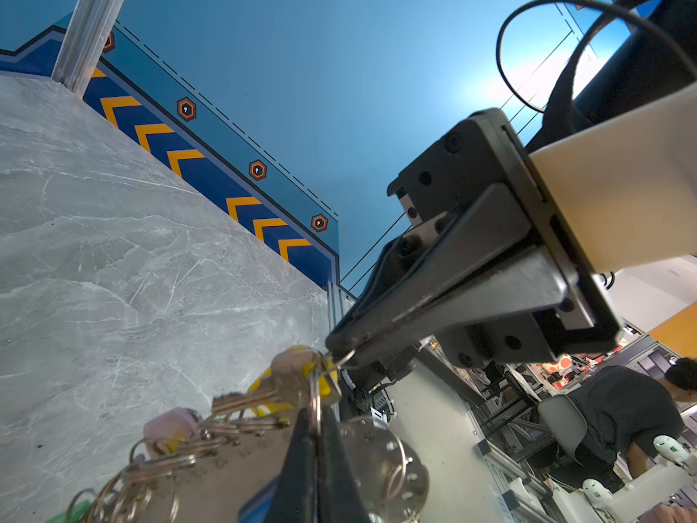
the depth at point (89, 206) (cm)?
Close to 36.8 cm.
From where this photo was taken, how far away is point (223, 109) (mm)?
Approximately 629 mm.
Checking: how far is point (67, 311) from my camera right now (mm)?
262 mm.
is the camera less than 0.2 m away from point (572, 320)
yes
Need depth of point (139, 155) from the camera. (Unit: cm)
The camera is 54.0 cm from point (139, 155).
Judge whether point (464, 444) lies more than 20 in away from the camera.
yes
